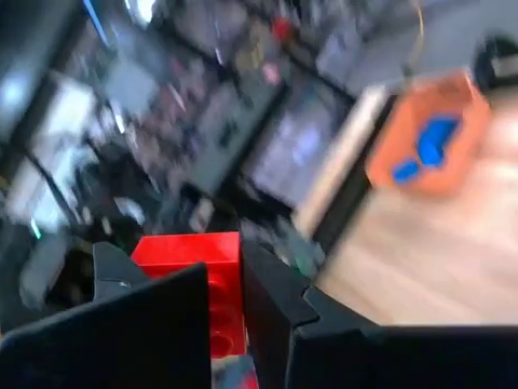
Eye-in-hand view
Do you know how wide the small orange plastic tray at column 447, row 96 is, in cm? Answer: 12.2 cm, roughly.
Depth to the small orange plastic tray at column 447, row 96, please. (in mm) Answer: Roughly 464 mm.
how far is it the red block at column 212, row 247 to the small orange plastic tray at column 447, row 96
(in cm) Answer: approx 50.2 cm
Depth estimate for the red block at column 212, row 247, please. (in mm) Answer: The camera is 102 mm from the red block at column 212, row 247.
